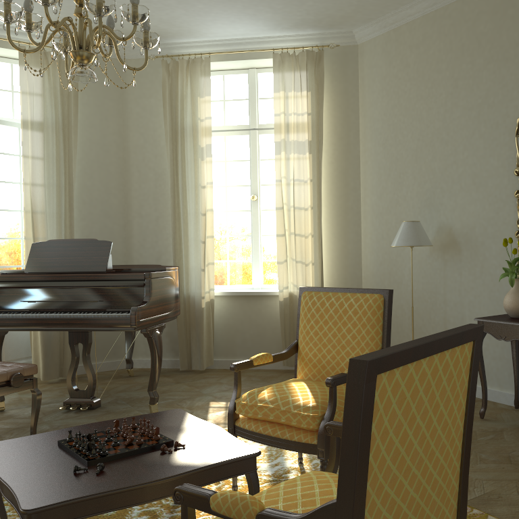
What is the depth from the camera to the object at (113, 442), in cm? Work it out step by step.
Edges: (58, 441), (184, 445)
Actual span across the view ~ 54.1 cm
Span in the image = sqrt((184 - 58)**2 + (445 - 441)**2) = 126 px
Focal length ~ 600 px
Distance = focal length * actual span / span in the image = 600 * 54.1 / 126 = 257.6 cm
